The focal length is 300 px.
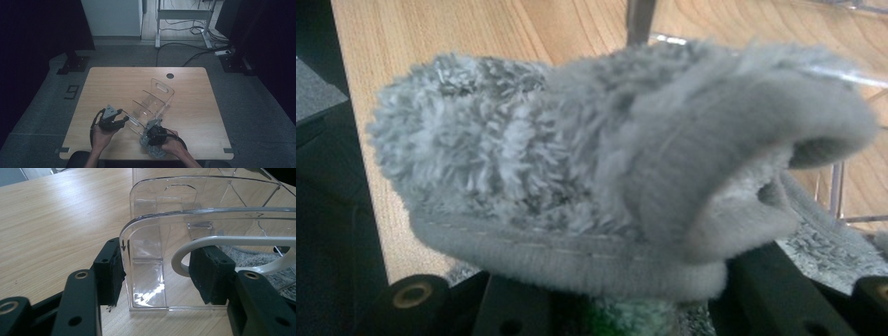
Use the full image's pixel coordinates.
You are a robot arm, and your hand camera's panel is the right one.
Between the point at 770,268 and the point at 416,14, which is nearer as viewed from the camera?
the point at 770,268

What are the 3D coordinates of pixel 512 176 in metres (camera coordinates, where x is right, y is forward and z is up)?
(-0.017, 0.067, -0.002)

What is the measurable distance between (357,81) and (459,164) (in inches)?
4.25

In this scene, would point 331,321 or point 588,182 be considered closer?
point 588,182

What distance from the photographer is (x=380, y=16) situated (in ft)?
0.475

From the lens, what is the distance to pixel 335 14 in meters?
0.146

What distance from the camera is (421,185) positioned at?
7.3 centimetres

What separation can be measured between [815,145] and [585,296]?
6.3 centimetres

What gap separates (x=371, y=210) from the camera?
0.670 ft

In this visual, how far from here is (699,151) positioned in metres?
0.062

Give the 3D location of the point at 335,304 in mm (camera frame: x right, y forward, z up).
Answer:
(-140, 165, -75)

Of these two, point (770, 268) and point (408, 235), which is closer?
point (770, 268)

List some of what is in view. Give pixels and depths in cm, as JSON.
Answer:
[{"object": "grey fuzzy slipper", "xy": [604, 168], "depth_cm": 6.5}]

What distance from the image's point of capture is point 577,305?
6.5cm

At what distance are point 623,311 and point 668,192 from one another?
0.027m

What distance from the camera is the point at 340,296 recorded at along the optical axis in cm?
16.8

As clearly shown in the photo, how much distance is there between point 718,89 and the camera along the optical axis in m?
0.065

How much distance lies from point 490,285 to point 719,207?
0.171 feet
